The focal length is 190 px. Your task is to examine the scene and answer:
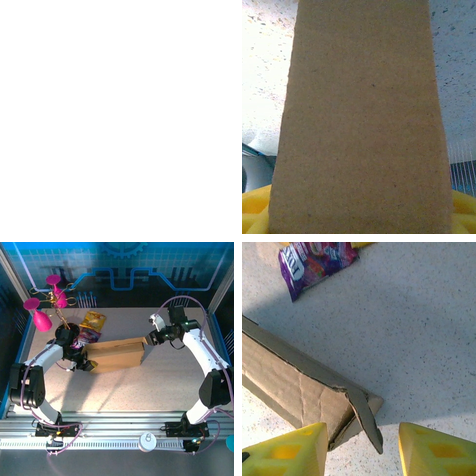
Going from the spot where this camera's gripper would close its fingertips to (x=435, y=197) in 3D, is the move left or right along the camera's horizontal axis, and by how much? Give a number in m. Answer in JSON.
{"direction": "right", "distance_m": 0.024}

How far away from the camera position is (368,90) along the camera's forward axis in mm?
61

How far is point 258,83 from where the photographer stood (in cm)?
18.6

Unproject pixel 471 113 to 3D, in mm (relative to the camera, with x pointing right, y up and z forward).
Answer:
(143, 5, 245)

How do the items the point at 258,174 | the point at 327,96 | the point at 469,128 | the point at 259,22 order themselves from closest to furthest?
the point at 327,96 < the point at 259,22 < the point at 469,128 < the point at 258,174

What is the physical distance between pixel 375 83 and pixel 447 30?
87mm

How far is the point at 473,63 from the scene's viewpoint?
0.489 ft

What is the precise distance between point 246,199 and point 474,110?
253 mm

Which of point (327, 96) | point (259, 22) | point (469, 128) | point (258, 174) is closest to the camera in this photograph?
point (327, 96)

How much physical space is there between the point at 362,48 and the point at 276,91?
0.545 feet

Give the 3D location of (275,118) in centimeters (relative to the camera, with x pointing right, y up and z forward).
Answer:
(-12.9, -0.2, 28.9)

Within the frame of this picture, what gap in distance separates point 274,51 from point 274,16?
34 mm

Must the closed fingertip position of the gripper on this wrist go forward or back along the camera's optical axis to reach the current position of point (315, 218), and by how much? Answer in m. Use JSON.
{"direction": "back", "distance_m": 0.041}

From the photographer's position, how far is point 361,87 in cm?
6.1

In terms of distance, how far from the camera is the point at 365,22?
68mm

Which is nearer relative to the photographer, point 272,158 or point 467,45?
point 467,45

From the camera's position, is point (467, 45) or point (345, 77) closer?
point (345, 77)

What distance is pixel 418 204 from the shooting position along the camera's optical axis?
2.05 inches

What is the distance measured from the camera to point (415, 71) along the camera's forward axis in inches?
2.46

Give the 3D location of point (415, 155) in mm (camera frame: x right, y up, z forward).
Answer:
(16, -11, 56)

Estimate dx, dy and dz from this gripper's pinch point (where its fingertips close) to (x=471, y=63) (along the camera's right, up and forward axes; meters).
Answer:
(0.090, 0.076, 0.055)

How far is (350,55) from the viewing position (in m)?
0.064

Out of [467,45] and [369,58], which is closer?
[369,58]

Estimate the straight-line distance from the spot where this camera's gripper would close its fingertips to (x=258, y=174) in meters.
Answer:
0.795

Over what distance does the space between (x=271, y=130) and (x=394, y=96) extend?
35.7cm

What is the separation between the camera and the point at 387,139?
5.7 cm

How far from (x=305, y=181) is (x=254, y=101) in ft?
0.701
